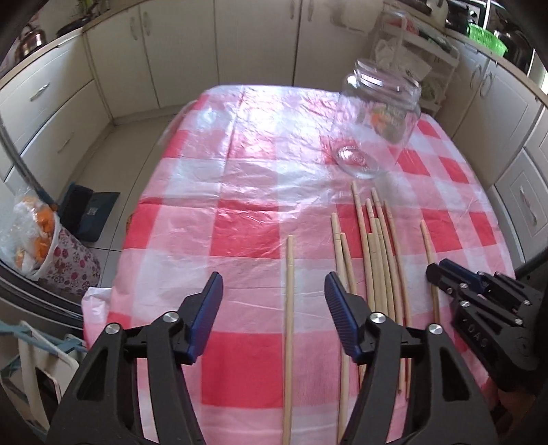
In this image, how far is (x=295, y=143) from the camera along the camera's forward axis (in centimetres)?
24.1

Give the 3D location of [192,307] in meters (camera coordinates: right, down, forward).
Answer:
(-0.035, 0.037, 0.082)

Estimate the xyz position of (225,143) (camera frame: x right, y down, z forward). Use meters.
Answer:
(-0.056, -0.094, 0.234)

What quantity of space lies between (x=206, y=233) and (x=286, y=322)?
0.10 metres

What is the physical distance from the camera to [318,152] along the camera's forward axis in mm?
235

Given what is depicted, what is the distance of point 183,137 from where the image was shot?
0.24m

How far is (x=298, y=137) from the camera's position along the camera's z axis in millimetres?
248

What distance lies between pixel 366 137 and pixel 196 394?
255 millimetres

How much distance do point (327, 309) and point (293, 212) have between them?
8.9 cm

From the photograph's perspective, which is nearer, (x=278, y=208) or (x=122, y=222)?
(x=278, y=208)

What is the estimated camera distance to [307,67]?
79.7 cm

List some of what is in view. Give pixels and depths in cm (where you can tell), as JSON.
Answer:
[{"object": "single chopstick", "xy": [289, 307], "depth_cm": 14.2}, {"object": "dark box", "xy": [85, 212]}, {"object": "empty clear glass jar", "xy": [374, 119]}, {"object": "bag", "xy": [44, 245]}]

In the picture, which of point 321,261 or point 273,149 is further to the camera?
point 273,149

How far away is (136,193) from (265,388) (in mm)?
860

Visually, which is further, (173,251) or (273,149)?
(273,149)

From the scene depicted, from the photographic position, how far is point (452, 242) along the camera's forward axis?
0.18 meters

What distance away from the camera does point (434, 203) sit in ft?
0.68

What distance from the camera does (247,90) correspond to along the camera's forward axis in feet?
1.03
